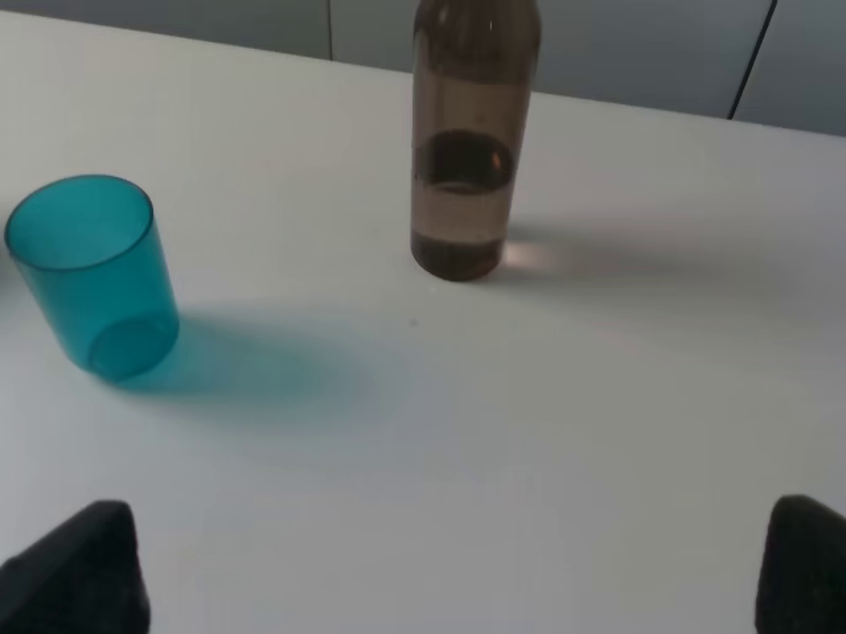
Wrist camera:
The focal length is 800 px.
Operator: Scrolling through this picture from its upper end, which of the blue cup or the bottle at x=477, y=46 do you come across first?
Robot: The bottle
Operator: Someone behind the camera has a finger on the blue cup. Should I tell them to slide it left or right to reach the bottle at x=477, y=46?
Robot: Right
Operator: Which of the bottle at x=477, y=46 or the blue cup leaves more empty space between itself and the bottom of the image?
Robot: The bottle
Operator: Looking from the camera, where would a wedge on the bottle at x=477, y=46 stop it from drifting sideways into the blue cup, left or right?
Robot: Left
